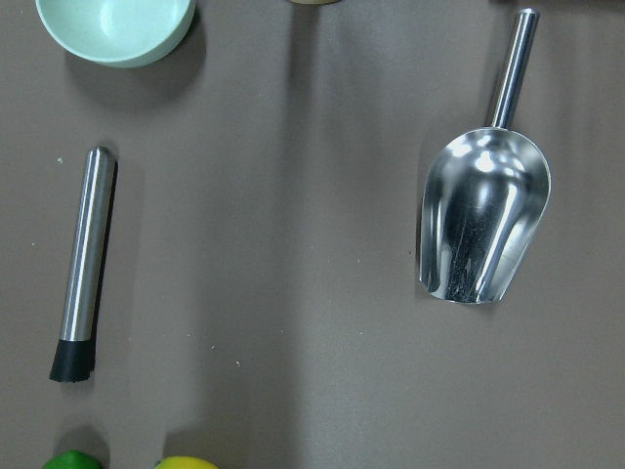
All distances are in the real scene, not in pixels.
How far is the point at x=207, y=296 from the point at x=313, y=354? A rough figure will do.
11 centimetres
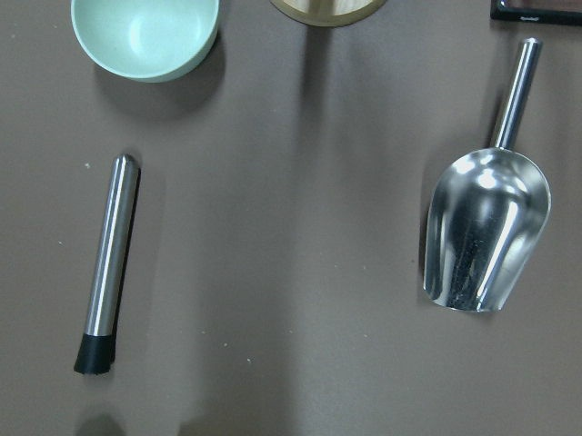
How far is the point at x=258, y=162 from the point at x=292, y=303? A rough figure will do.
14 centimetres
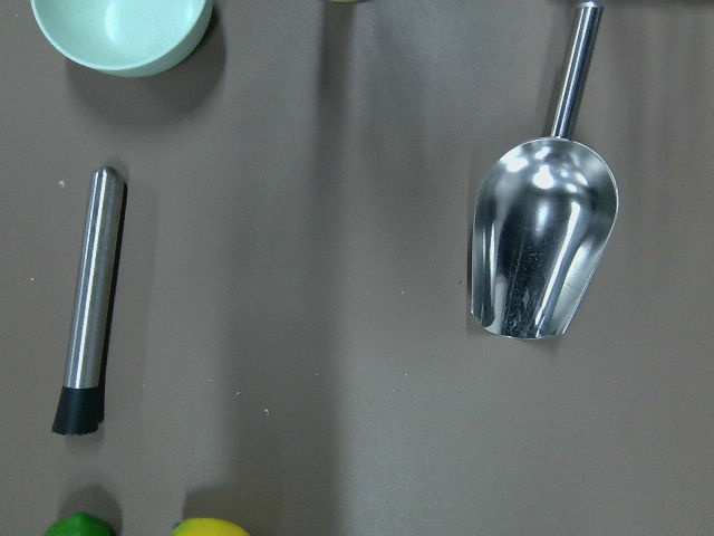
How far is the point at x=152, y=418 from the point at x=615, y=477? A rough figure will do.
36 centimetres
